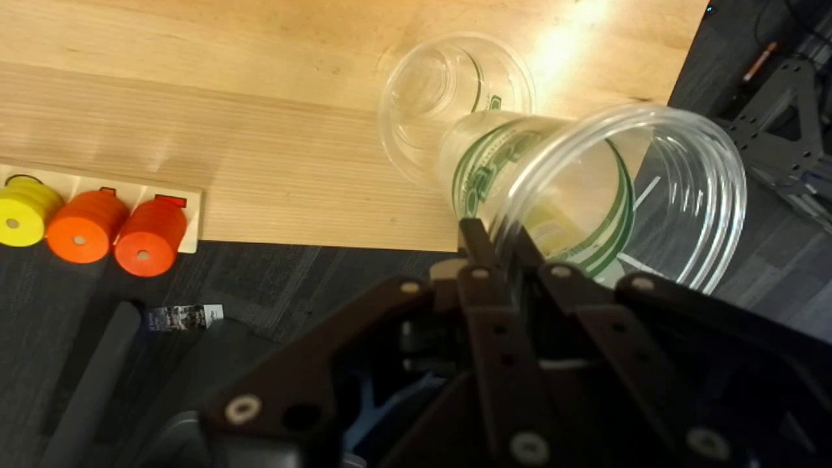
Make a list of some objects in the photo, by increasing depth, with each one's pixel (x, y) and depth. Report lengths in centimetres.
1. yellow wooden cylinder: [27, 205], 31.4 cm
2. orange wooden cylinder: [85, 230], 31.9 cm
3. orange wooden cylinder: [147, 244], 32.2 cm
4. wooden board: [69, 182], 34.3 cm
5. wooden board: [266, 108], 35.9 cm
6. black metal bracket: [784, 162], 134.5 cm

